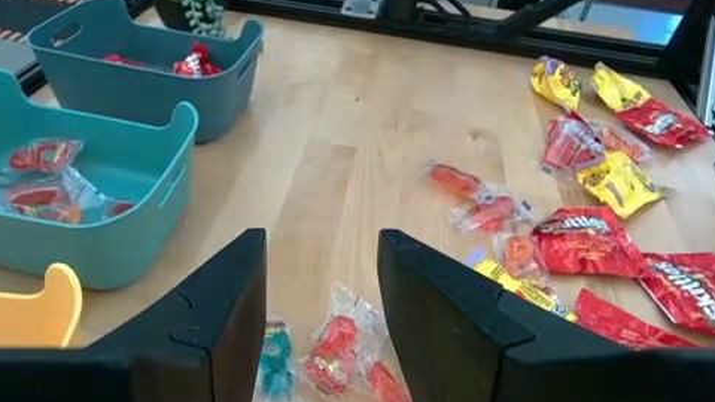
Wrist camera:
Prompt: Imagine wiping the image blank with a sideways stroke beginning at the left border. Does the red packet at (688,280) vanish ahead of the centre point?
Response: No

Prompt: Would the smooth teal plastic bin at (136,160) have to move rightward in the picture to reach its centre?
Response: Yes

